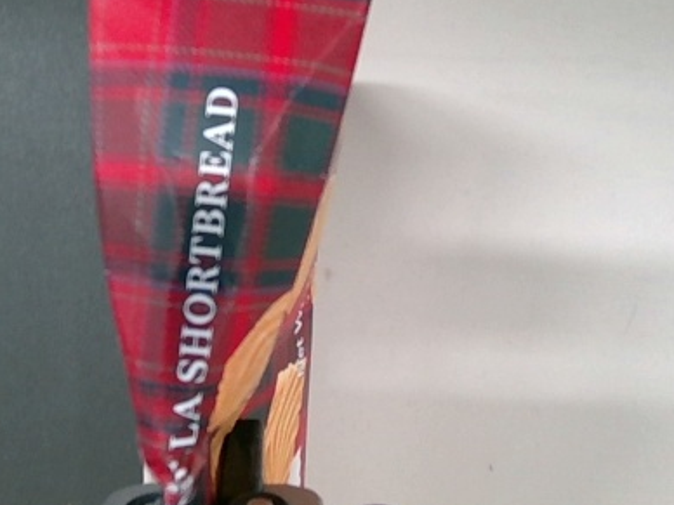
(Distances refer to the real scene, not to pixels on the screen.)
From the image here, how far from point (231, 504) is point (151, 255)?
0.161 feet

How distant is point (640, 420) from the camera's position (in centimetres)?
27.3

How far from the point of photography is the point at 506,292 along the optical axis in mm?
262

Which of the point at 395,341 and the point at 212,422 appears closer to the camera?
the point at 212,422

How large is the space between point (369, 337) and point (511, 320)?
0.178 ft

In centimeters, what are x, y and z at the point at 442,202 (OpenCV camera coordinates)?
(3.8, -1.9, 25.6)

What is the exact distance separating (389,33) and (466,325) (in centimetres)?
11.2

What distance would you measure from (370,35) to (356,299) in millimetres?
98

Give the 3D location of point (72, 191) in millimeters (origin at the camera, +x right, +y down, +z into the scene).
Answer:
(-100, -23, 245)

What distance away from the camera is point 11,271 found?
247 millimetres

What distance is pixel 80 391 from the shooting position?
256 millimetres

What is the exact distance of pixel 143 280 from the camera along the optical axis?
0.096 meters

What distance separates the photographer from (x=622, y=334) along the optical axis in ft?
0.878

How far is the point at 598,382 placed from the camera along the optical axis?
0.270 m

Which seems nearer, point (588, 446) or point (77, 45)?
point (77, 45)

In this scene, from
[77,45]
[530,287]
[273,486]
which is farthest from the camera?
[530,287]

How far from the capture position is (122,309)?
3.85 inches

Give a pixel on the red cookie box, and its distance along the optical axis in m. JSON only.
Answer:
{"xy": [224, 243], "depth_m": 0.096}
